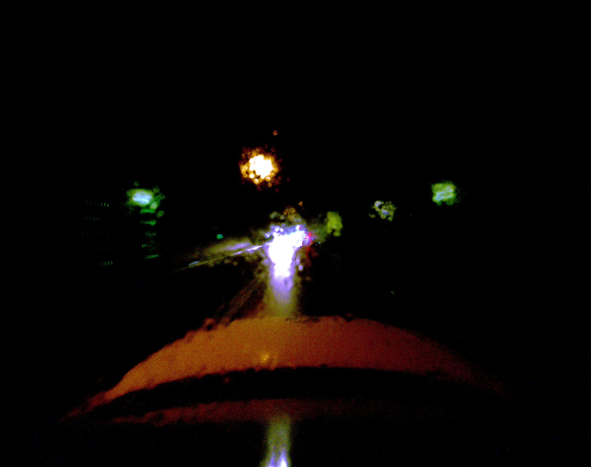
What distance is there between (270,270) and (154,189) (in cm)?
643

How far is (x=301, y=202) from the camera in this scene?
1311 inches

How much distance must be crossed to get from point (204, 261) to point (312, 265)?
74.1 feet

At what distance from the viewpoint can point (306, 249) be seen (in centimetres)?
3185

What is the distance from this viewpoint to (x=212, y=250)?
1623cm

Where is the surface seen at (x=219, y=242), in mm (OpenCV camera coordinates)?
(-6419, 834, 17662)

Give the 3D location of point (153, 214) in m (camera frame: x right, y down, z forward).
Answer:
(-6.41, -0.79, 9.69)

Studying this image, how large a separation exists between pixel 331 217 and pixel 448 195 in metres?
24.4

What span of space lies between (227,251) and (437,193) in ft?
51.2

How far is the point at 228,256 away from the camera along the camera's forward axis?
1514 centimetres

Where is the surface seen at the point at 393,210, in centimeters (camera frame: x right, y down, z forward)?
(568, -132, 1342)

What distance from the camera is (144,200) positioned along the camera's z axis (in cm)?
893

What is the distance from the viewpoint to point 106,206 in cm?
792

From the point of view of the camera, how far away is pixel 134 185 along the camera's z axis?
28.5 ft

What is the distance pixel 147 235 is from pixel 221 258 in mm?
4894

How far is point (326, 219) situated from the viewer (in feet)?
109

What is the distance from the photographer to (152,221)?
9.32m
